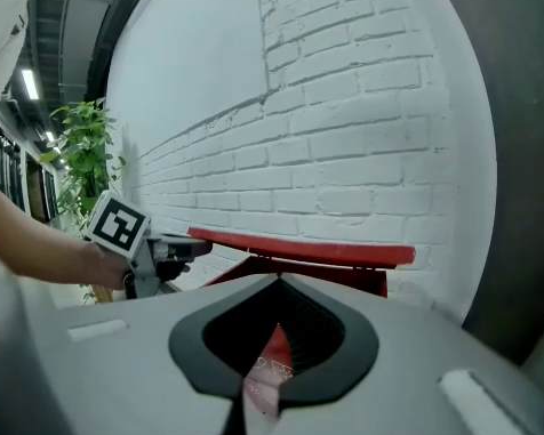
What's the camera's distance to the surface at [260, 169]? Approximately 0.439 metres
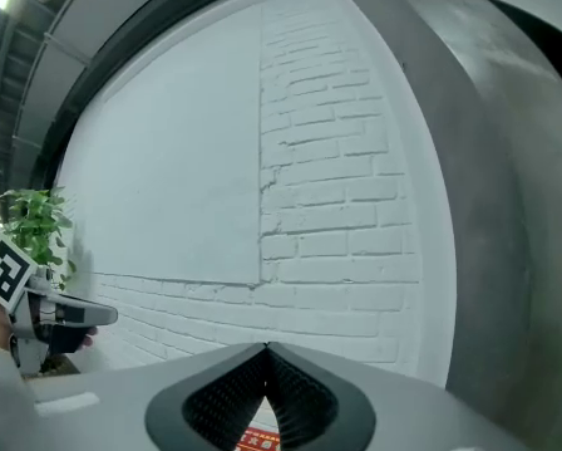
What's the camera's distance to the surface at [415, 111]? Approximately 0.398 metres
